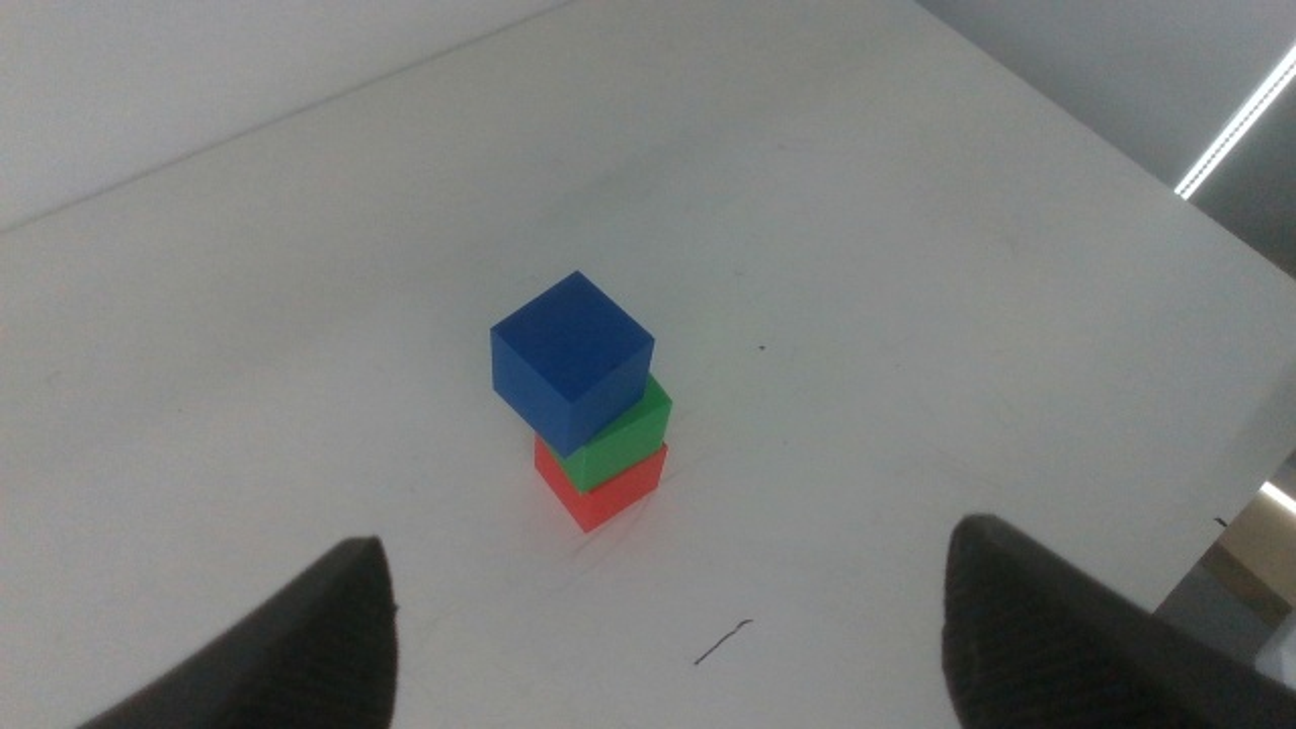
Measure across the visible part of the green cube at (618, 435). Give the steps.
Physical size ≈ 6.4 cm
Edge pixels: (565, 471), (672, 401)
Apparent size = √((672 - 565)² + (471 - 401)²) = 128 px
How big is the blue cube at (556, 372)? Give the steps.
Physical size ≈ 7.0 cm
Edge pixels: (517, 412), (620, 308)
Apparent size = √((620 - 517)² + (412 - 308)²) = 146 px
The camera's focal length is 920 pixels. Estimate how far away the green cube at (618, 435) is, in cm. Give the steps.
Depth = focal length × physical size / apparent size = 920 × 6.4 / 128 = 46.0 cm
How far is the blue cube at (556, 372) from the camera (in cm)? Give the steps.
Depth = focal length × physical size / apparent size = 920 × 7.0 / 146 = 44.1 cm
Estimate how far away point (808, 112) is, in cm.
75.5
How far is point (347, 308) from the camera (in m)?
0.583
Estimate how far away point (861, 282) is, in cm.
65.0
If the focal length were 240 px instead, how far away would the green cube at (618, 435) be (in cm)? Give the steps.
Depth = focal length × physical size / apparent size = 240 × 6.4 / 128 = 12.0 cm
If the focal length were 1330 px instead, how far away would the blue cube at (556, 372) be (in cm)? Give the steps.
Depth = focal length × physical size / apparent size = 1330 × 7.0 / 146 = 63.8 cm
